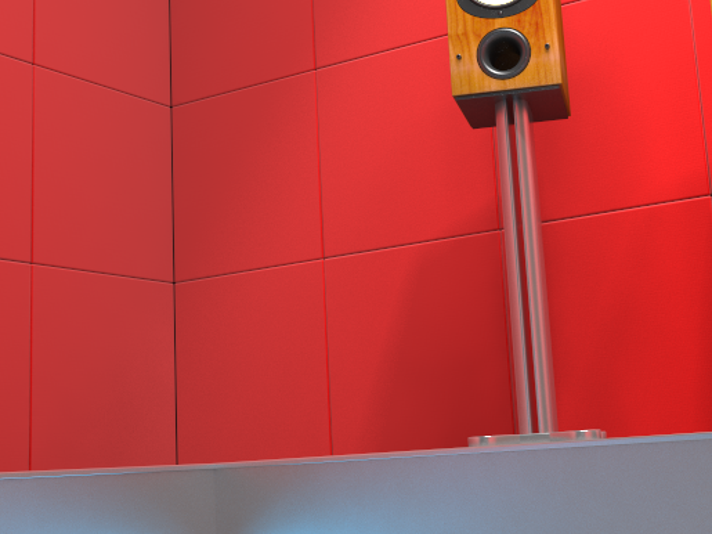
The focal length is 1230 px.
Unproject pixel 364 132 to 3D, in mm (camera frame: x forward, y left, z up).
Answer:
(3069, -21, 339)

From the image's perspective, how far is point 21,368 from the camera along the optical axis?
290 centimetres

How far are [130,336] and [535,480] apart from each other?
63.2 inches

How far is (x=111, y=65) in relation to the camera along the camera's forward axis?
327 cm

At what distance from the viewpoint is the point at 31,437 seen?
114 inches

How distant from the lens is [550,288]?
2738mm

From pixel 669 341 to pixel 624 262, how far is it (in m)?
0.20

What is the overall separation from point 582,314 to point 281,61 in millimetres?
1104

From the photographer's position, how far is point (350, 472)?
2.04 m

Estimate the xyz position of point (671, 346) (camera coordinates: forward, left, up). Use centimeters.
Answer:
(257, -66, -17)

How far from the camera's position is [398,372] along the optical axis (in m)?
2.94

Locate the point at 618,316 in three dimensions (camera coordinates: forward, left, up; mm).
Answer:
(2643, -568, -106)

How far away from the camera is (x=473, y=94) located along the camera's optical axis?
7.38ft

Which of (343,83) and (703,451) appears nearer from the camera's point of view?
(703,451)

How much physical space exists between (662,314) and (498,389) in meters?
0.42

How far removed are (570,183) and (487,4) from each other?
0.62 m

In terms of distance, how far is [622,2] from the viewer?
8.89 ft

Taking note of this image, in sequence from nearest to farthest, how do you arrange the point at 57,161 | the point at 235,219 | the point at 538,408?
the point at 538,408 < the point at 57,161 < the point at 235,219

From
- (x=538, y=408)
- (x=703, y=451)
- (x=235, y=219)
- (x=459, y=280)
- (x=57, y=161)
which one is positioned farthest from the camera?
(x=235, y=219)

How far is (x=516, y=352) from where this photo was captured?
2.21 metres

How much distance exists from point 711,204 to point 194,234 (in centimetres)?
143

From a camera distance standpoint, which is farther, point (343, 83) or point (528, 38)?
point (343, 83)
